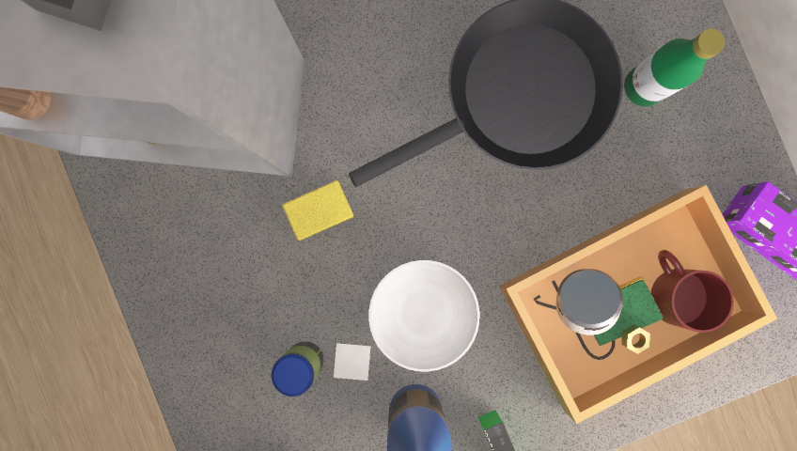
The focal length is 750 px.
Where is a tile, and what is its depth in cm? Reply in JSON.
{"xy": [351, 362], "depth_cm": 106.7}
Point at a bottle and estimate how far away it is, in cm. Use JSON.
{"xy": [672, 68], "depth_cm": 92.1}
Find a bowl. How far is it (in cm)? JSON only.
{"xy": [424, 316], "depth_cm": 106.8}
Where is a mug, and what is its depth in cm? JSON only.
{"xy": [693, 296], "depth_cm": 106.5}
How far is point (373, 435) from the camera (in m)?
1.067
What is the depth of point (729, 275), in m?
1.047
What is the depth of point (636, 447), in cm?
191.5
